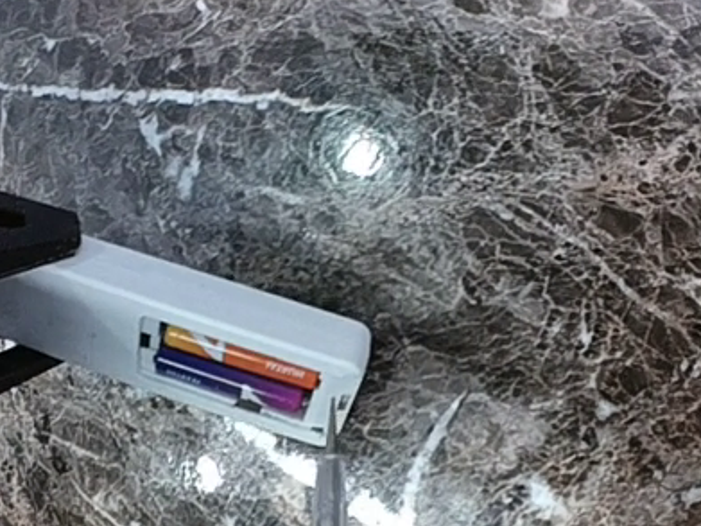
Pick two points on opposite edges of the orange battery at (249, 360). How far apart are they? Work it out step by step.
True span ≈ 4.4 cm
Edge pixels: (164, 334), (318, 382)
Span in the image = √((318 - 164)² + (382 - 334)²) = 161 px
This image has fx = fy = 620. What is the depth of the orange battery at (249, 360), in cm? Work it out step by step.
Distance = focal length · true span / span in the image = 620 · 4.4 / 161 = 16.9 cm
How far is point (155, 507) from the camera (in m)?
0.220
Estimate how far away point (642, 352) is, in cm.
15.4
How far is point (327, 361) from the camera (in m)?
0.160
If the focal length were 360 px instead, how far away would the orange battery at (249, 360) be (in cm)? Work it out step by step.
Distance = focal length · true span / span in the image = 360 · 4.4 / 161 = 9.8 cm
